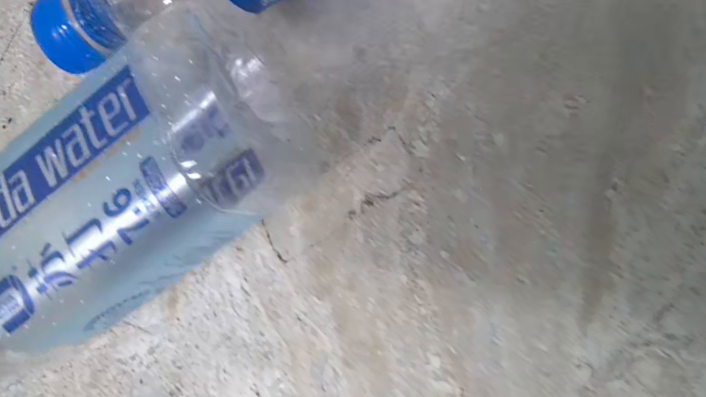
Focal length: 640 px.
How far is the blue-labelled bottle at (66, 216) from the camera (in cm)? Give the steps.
Real size ≈ 5.8 cm
Edges: (10, 144), (137, 306)
Size in pixels = √((137 - 10)² + (306 - 144)²) = 206 px
Distance = focal length · real size / size in pixels = 640 · 5.8 / 206 = 18.0 cm
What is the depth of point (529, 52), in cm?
18.8
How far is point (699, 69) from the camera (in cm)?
17.1
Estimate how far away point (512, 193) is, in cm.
18.5
